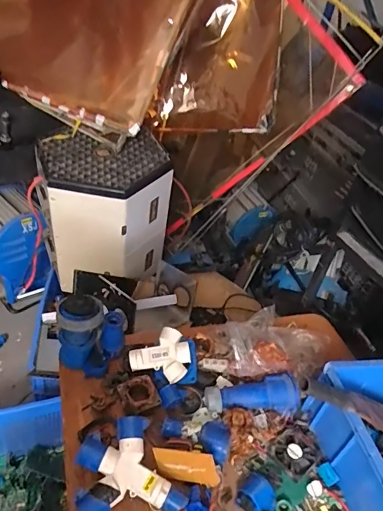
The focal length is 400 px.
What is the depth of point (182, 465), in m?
0.773
